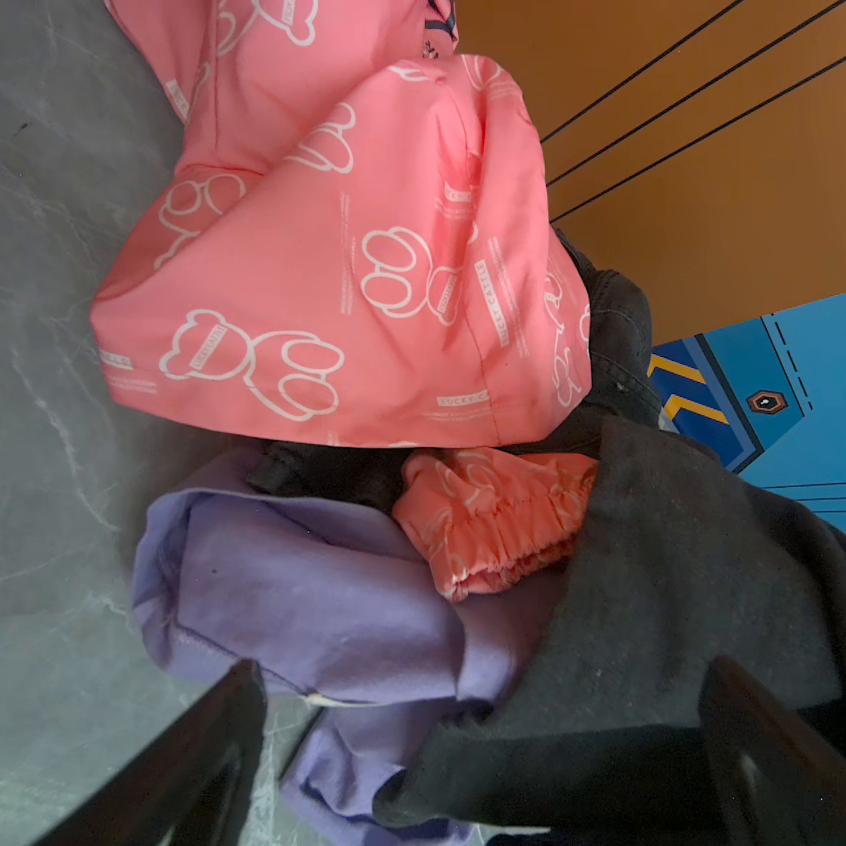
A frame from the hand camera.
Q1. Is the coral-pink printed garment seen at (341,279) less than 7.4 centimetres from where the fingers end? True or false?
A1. false

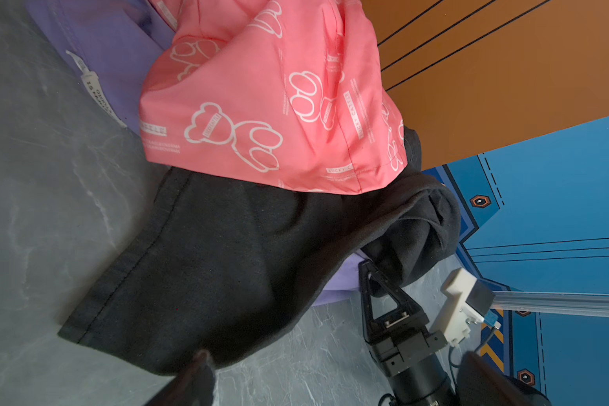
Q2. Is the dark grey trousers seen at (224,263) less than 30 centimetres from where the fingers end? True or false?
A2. true

